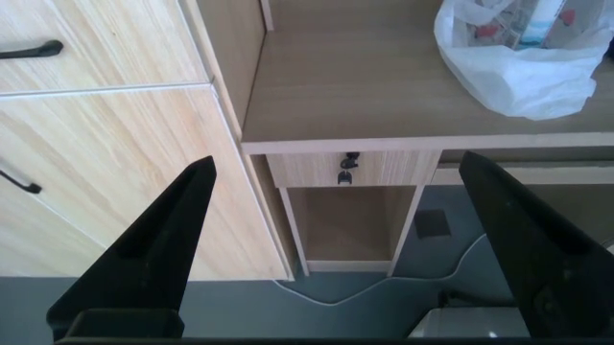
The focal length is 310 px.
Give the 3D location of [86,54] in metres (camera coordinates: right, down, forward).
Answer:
(-0.261, -0.148, 0.371)

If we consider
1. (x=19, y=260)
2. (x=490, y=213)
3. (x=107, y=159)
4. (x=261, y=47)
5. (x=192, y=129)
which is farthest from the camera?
(x=19, y=260)

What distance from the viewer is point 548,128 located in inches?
18.04

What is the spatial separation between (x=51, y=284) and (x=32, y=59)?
3.558 ft

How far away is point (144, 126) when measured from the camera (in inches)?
18.21

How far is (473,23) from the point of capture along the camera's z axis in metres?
0.55

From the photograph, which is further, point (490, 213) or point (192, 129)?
point (192, 129)

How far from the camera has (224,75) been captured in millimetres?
422

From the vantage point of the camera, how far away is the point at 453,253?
1.07 meters

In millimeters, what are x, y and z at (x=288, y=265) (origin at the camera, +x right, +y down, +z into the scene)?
(-53, 252, 912)

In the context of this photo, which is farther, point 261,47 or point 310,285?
point 310,285

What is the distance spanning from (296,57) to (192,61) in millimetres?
277

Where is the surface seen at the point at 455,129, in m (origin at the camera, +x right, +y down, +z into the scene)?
(0.222, -0.073, 0.470)

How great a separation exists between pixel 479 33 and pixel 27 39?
647 millimetres

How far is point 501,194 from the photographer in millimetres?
103

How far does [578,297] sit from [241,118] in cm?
46.9

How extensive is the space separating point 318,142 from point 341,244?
0.57m

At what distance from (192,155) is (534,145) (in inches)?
20.80

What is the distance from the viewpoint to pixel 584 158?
1.750 feet

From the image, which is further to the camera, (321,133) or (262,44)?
(262,44)

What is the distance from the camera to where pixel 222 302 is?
40.84 inches

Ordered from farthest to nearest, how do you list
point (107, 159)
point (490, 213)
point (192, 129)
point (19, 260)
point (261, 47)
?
1. point (19, 260)
2. point (261, 47)
3. point (107, 159)
4. point (192, 129)
5. point (490, 213)

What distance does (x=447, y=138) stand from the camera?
464mm
